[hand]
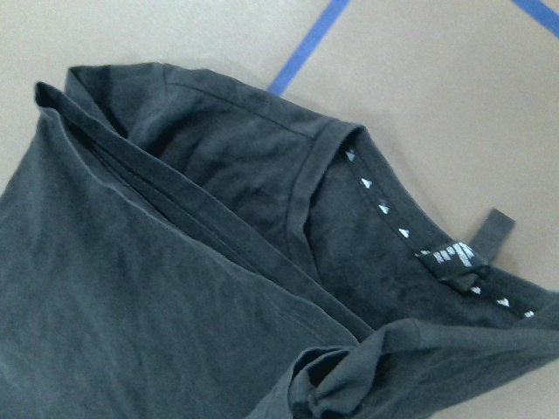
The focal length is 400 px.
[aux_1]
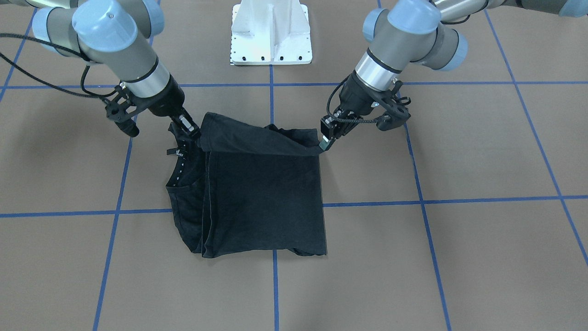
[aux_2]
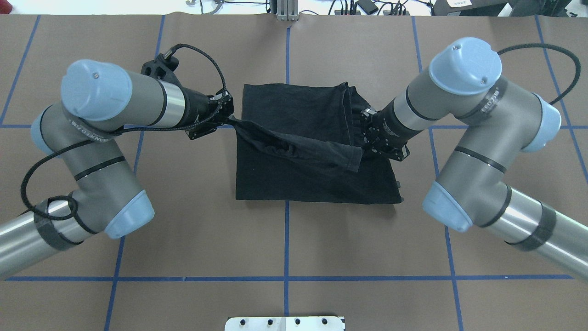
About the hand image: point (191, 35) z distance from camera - 280 mm
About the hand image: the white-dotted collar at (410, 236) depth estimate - 265 mm
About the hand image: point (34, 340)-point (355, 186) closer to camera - Point (355, 186)
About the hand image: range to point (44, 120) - 285 mm
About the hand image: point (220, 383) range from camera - 283 mm
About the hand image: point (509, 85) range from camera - 248 mm
